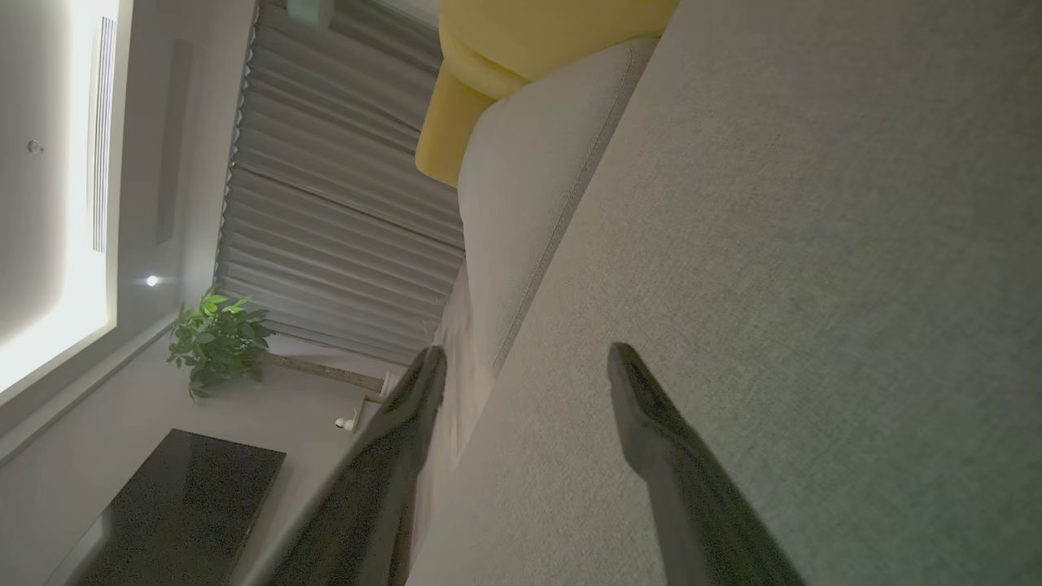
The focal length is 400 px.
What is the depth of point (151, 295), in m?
3.215
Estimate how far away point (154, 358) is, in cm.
298.4
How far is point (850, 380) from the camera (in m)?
0.121
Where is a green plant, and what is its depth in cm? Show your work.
Pixel: (218, 334)
Edges: (185, 365), (266, 313)
Apparent size = sqrt((266 - 185)^2 + (365 - 313)^2) = 96 px
True size: about 69.6 cm
Distance = focal length * true size / apparent size = 400 * 69.6 / 96 = 290.0 cm
